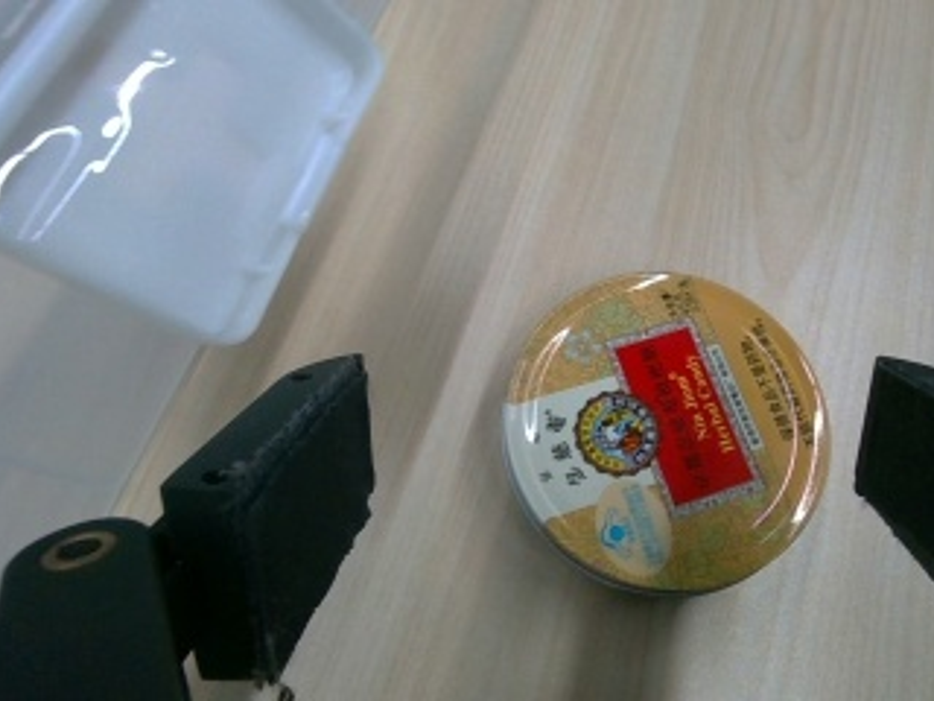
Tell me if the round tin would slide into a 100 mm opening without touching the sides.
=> Yes
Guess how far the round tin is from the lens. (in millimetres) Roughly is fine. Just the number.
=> 135
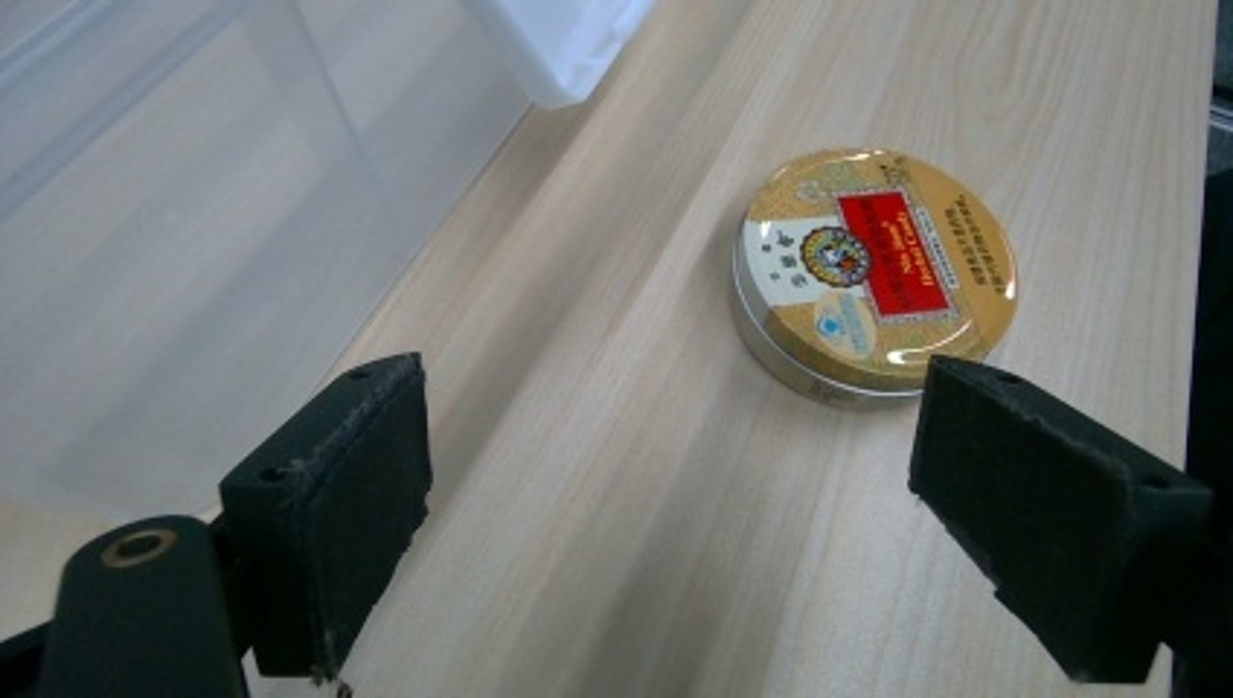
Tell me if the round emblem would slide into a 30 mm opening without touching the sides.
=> Yes
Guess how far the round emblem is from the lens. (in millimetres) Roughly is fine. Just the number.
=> 158
